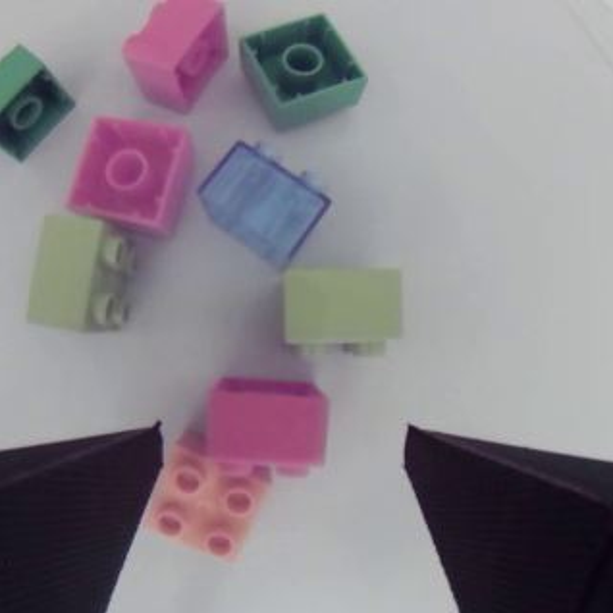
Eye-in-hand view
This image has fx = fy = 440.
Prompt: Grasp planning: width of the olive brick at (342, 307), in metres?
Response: Approximately 0.020 m

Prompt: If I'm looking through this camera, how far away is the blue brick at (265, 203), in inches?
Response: Approximately 4.5 in

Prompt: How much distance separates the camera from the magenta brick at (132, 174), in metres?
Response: Approximately 0.125 m

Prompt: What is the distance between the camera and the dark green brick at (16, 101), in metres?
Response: Approximately 0.115 m

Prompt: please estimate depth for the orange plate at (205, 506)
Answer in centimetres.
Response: Approximately 12.2 cm

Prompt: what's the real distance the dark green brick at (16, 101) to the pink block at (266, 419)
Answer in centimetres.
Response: Approximately 13.4 cm

